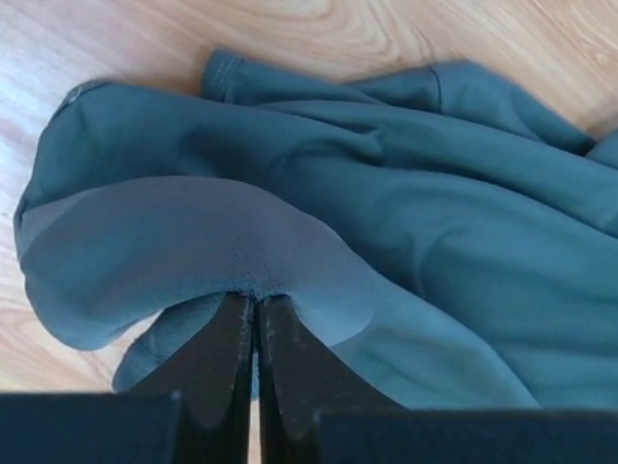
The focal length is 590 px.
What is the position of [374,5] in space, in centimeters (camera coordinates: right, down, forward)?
(3.2, -11.1, 28.5)

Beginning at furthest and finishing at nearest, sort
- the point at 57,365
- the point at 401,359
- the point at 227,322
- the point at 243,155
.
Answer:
1. the point at 401,359
2. the point at 57,365
3. the point at 243,155
4. the point at 227,322

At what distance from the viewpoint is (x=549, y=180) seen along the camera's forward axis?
32.2 cm

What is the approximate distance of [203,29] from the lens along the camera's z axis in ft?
0.868

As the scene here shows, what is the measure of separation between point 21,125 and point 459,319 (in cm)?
25.3

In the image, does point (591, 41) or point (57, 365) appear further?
point (591, 41)

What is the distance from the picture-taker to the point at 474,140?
30.4cm

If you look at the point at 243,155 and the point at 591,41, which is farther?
the point at 591,41

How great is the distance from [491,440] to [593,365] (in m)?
0.389

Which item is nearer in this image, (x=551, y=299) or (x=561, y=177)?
(x=561, y=177)

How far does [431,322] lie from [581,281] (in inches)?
4.13

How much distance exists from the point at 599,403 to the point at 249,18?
1.070 ft

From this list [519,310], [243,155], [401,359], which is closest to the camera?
[243,155]

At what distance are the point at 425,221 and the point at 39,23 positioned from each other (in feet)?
0.685

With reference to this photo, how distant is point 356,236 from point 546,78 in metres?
0.137

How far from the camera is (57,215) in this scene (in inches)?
9.57

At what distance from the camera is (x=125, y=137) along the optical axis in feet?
0.842

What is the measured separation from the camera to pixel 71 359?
29.6cm

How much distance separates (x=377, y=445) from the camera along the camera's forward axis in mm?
32

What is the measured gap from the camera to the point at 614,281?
36.0 centimetres

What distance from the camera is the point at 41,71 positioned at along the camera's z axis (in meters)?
0.250

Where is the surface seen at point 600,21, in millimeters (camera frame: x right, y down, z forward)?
(157, -114, 323)

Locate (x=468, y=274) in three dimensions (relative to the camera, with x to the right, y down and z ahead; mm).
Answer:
(88, 23, 334)
